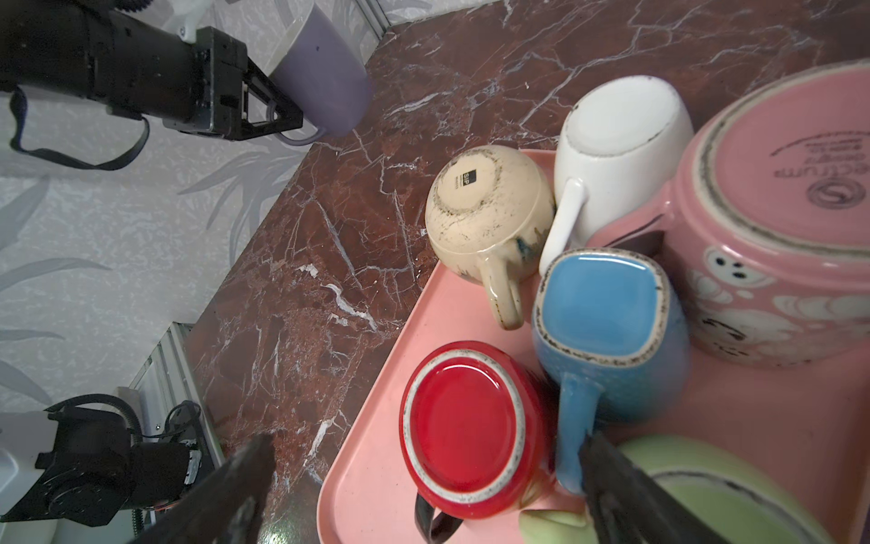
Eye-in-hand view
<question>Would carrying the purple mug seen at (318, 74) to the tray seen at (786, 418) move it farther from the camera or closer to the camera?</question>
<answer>Closer.</answer>
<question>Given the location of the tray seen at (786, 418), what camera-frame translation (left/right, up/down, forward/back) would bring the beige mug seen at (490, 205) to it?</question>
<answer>Right by 14.7 cm; down by 11.4 cm; back by 4.4 cm.</answer>
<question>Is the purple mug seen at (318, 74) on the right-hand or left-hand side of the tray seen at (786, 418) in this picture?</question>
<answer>Left.</answer>
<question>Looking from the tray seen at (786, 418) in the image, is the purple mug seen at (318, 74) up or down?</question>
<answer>Up.</answer>
